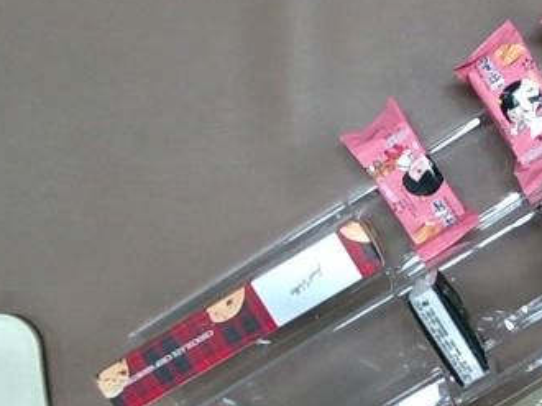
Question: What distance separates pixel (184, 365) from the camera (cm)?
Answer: 48.6

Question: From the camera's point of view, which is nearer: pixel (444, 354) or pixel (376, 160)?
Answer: pixel (444, 354)

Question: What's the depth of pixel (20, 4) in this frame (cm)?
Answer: 62.7

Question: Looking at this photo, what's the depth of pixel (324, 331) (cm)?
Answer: 56.4

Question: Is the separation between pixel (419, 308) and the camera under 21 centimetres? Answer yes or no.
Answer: No.

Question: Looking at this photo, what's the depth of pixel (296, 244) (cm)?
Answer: 57.8

